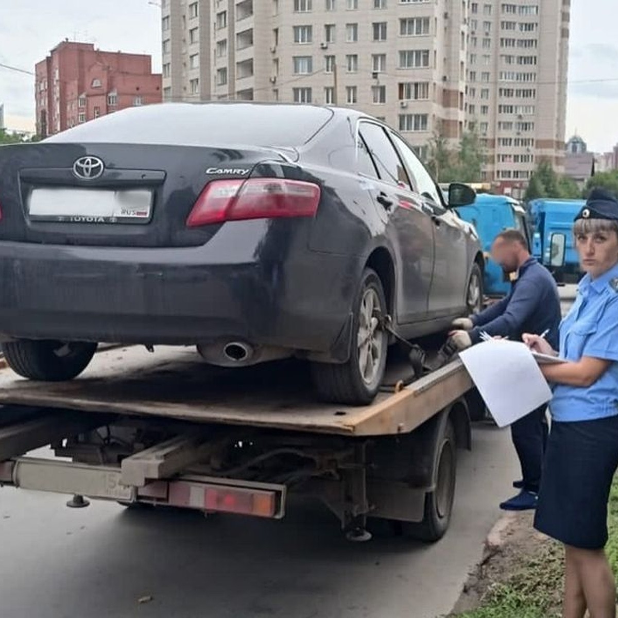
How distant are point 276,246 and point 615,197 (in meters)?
1.32

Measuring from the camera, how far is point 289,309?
156 inches

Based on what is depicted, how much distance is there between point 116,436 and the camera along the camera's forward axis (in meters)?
4.80

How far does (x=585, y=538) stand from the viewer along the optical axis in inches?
140

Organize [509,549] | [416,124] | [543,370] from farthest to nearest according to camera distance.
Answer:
[416,124], [509,549], [543,370]

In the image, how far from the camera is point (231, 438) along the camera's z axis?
4477mm

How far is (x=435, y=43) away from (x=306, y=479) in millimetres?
72491

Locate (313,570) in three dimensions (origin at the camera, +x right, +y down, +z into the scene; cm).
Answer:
(2, 139, 519)

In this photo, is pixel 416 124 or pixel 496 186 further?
pixel 416 124

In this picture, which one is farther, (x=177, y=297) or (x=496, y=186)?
(x=496, y=186)

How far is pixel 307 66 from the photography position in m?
75.2

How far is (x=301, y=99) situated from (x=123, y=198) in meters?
73.1

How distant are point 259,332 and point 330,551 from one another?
2057 millimetres

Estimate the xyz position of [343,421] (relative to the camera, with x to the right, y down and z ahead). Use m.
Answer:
(0.14, 0.46, 3.97)

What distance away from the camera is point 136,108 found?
5.33 metres

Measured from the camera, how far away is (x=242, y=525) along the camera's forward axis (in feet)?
19.6

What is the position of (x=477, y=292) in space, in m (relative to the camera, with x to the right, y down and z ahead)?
(1.38, -0.14, 8.01)

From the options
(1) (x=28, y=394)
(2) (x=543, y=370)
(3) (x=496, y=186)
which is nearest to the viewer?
(2) (x=543, y=370)

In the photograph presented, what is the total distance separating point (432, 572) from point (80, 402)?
2.10m

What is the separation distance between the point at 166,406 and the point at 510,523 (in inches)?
103

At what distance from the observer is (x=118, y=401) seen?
14.1 feet

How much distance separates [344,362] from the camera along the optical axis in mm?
4328

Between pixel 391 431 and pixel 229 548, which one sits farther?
pixel 229 548
